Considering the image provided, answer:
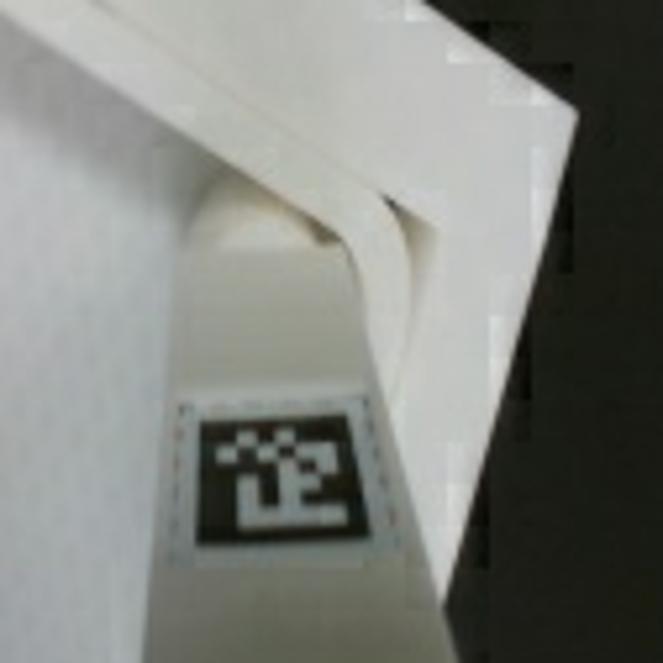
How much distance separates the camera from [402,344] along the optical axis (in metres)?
0.164

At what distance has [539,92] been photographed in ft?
0.523

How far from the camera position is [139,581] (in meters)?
0.194

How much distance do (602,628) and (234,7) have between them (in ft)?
0.435

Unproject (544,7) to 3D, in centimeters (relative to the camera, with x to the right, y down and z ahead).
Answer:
(4.5, -3.9, 18.7)

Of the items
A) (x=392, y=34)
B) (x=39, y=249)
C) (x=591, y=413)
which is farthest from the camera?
(x=591, y=413)

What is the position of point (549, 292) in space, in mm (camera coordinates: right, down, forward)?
(50, -5, 198)

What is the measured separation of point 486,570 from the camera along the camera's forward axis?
209 mm

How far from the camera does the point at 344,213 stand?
0.158 m

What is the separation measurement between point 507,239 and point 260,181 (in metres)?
0.047

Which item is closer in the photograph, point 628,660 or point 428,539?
point 428,539

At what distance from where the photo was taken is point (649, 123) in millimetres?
195

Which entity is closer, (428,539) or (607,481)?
(428,539)

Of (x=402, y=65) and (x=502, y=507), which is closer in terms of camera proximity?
(x=402, y=65)

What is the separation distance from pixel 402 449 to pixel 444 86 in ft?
0.133

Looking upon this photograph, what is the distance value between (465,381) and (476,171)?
0.023 m

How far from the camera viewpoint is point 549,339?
20.1cm

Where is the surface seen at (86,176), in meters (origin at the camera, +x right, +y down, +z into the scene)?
(-0.053, -0.019, 0.176)

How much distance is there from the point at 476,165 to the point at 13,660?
124mm

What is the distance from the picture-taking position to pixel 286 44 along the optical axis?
151mm

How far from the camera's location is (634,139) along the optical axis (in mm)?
195

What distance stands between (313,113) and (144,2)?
0.032 metres

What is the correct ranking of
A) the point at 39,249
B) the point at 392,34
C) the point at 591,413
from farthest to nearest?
the point at 591,413 → the point at 39,249 → the point at 392,34
